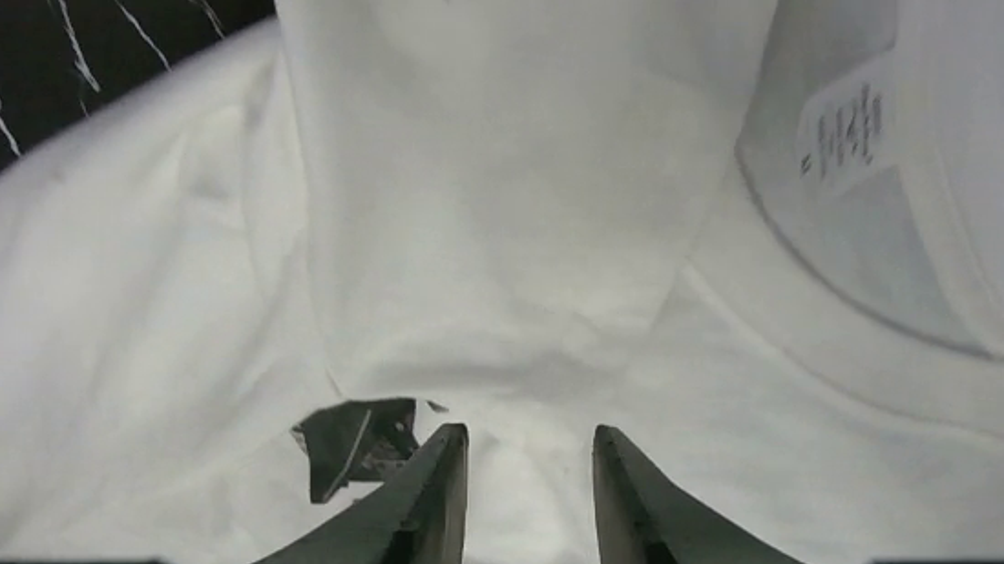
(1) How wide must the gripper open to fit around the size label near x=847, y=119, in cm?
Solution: approx. 2.2 cm
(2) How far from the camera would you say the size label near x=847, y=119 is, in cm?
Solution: approx. 16.9 cm
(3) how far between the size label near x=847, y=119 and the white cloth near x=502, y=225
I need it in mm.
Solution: approx. 96 mm
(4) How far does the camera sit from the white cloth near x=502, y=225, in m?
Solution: approx. 0.212 m
